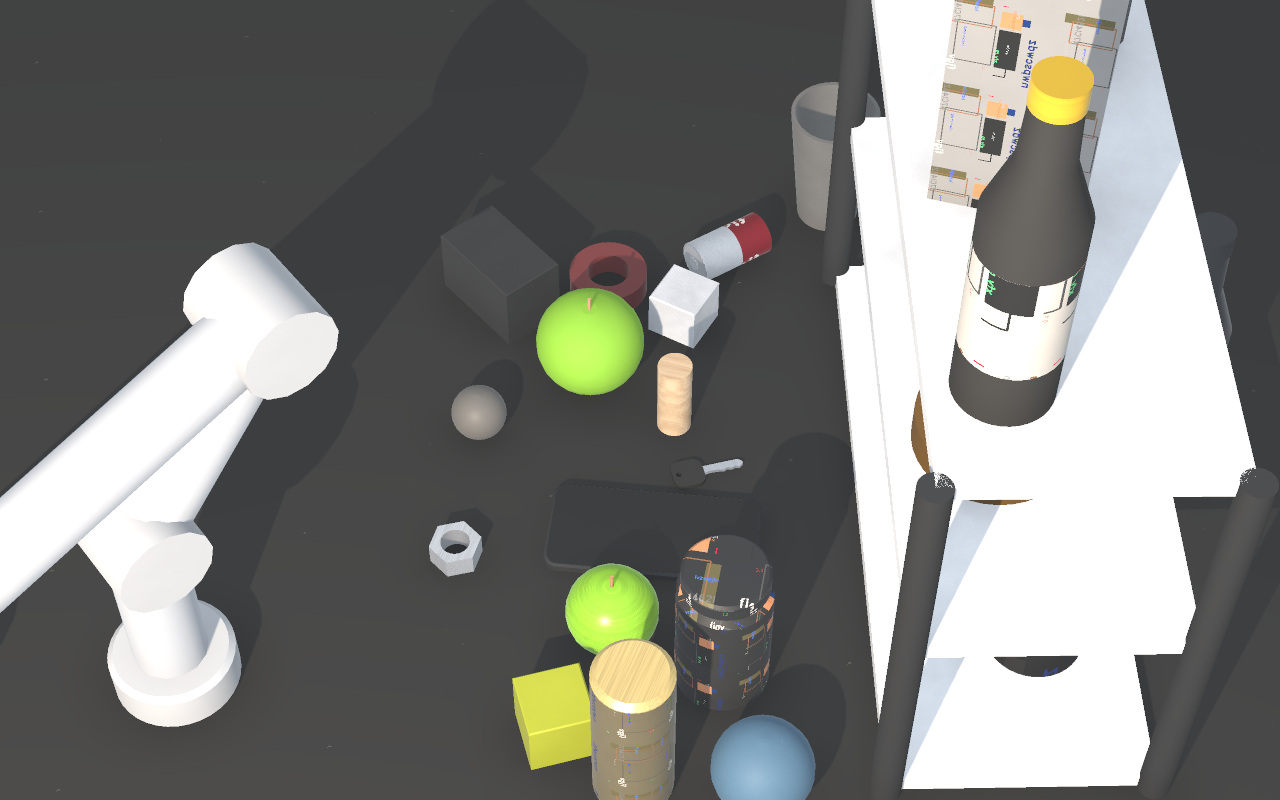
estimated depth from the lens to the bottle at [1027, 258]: 1.14 metres.
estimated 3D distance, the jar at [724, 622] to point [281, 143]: 0.64 metres.
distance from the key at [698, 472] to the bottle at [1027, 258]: 0.53 metres.
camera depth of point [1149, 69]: 1.43 metres.
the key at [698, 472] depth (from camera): 1.63 metres.
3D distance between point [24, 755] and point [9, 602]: 0.22 metres.
